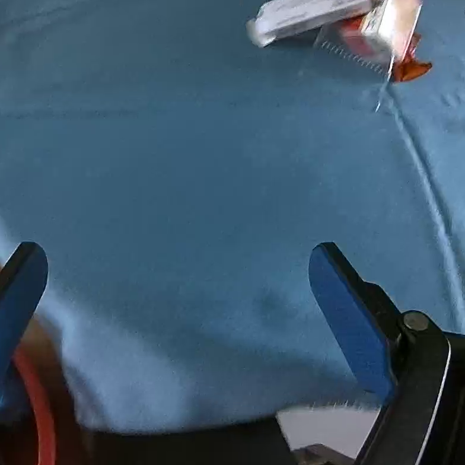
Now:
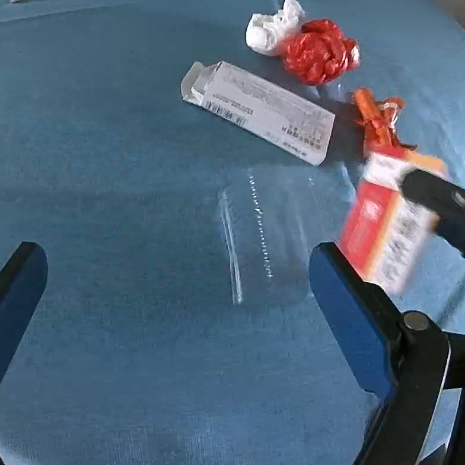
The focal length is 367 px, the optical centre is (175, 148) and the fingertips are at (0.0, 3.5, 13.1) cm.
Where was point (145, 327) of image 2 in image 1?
[234, 220]
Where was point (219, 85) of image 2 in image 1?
[275, 15]
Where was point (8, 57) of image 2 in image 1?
[89, 27]
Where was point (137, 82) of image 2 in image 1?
[204, 34]
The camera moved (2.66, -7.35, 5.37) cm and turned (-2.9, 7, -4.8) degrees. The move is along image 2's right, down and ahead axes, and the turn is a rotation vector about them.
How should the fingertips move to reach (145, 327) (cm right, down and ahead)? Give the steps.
In image 1: (234, 220)
Lens distortion: too large to triangulate
Depth by eye ≈ 18.7 cm
Right of the camera ≈ -1.7 cm
Down from the camera ≈ 10.0 cm
Offset = (right, down, depth) - fingertips = (-1.7, 10.0, 18.7) - (0.0, 3.5, 13.1) = (-1.7, 6.5, 5.6) cm
Between the fingers? no
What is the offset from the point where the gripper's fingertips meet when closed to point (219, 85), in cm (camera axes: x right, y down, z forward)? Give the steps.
In image 1: (275, 15)
Lens distortion: too large to triangulate
Depth by eye ≈ 26.9 cm
Right of the camera = (x - centre x) × depth / focal length = (219 - 175) × 26.9 / 367 = 3.2 cm
Down from the camera = (y - centre y) × depth / focal length = (85 - 148) × 26.9 / 367 = -4.6 cm
Offset = (right, down, depth) - fingertips = (3.2, -4.6, 26.9) - (0.0, 3.5, 13.1) = (3.2, -8.1, 13.8) cm
Between the fingers? no
